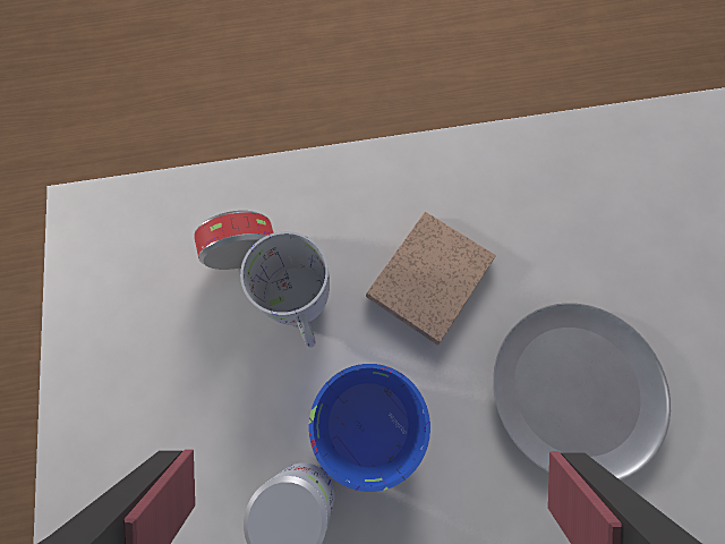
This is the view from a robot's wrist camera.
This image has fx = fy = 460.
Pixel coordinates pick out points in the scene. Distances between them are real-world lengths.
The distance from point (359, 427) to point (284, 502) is 14.0 centimetres.
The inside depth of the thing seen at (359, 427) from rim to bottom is 6.4 centimetres.
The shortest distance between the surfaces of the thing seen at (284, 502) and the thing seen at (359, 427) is 0.9 centimetres.
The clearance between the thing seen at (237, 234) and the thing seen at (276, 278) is 1.1 centimetres.
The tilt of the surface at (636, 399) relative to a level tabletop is 1°.
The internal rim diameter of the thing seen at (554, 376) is 18.8 centimetres.
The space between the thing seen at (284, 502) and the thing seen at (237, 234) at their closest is 22.7 centimetres.
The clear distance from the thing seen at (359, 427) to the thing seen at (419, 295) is 6.3 centimetres.
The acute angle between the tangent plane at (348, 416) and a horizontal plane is 0°.
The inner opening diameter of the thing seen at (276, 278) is 8.1 centimetres.
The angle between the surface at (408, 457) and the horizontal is 81°.
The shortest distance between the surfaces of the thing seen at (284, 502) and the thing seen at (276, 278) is 11.4 centimetres.
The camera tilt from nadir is 18°.
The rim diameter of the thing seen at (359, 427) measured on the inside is 10.5 centimetres.
